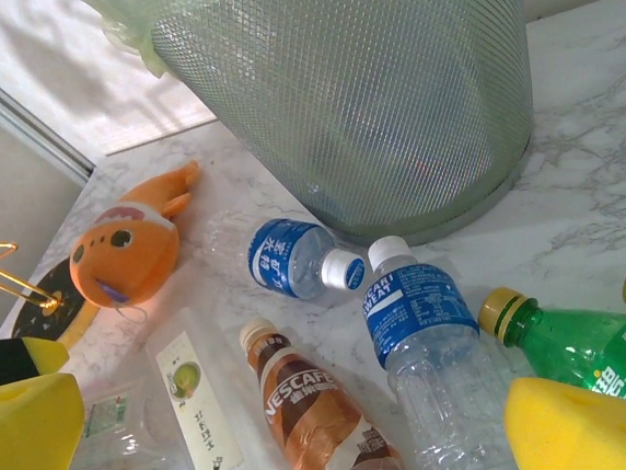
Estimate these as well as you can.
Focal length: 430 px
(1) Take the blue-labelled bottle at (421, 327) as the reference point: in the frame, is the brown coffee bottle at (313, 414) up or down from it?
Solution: down
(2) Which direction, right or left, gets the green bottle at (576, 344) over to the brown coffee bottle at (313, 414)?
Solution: left
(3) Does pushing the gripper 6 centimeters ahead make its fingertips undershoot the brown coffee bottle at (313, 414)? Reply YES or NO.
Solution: YES
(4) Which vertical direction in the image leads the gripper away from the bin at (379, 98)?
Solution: down
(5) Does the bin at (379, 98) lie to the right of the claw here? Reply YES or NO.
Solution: YES
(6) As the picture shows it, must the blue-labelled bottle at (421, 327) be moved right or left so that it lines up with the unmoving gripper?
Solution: left
